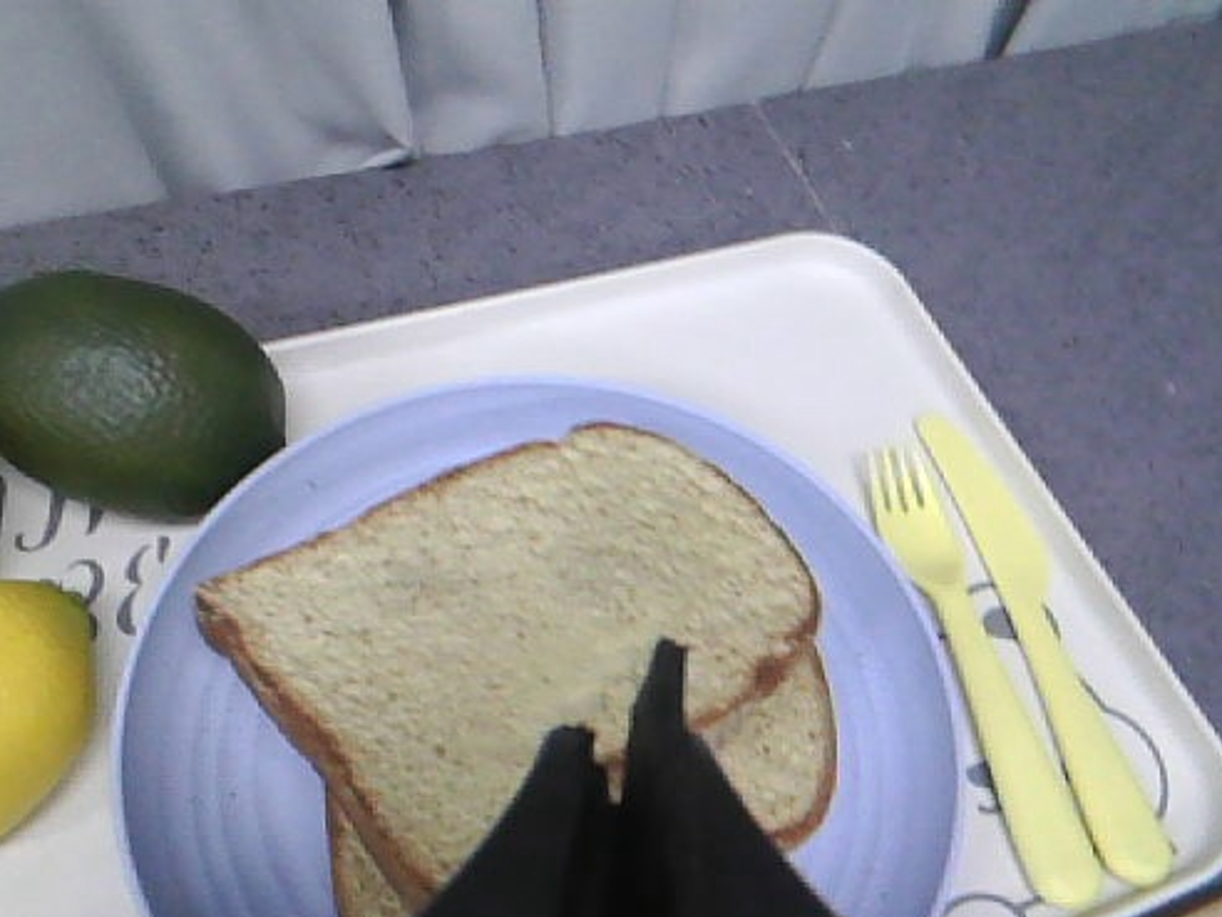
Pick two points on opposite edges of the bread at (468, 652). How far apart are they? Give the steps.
Physical span: about 13.7 cm
Edges: (301, 750), (743, 493)
Span in pixels = sqrt((743 - 301)^2 + (750 - 493)^2) = 511 px
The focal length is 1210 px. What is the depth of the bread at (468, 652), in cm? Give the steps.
Distance = focal length * physical span / span in pixels = 1210 * 13.7 / 511 = 32.4 cm
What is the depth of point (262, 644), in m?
0.29
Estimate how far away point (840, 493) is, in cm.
41.1
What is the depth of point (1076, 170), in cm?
52.7
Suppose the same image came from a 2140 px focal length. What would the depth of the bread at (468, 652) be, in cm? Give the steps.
Distance = focal length * physical span / span in pixels = 2140 * 13.7 / 511 = 57.4 cm
